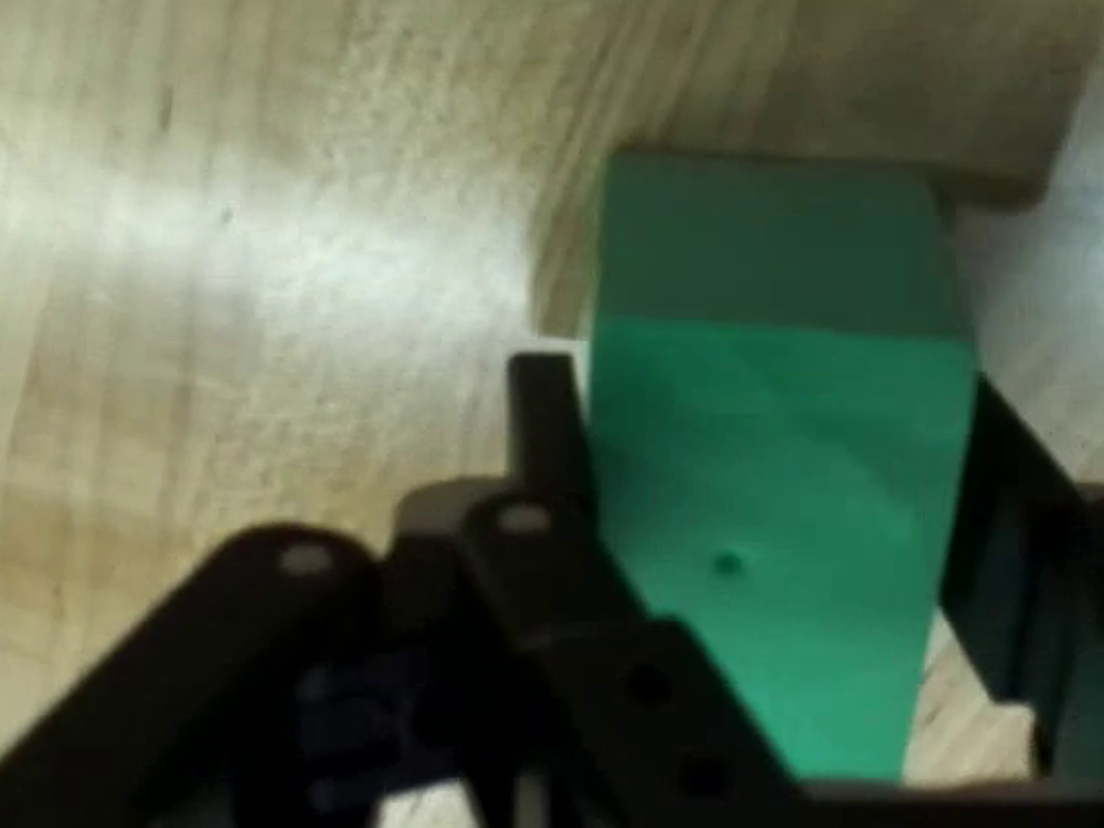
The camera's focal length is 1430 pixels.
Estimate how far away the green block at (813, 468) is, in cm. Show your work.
Physical size ≈ 3.6 cm
Opposite edges: (589, 453), (960, 479)
Apparent size = √((960 − 589)² + (479 − 453)²) = 372 px
Distance from the camera = focal length × physical size / apparent size = 1430 × 3.6 / 372 = 13.8 cm
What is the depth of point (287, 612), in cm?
10.9
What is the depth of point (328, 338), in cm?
19.1
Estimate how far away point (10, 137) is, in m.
0.180
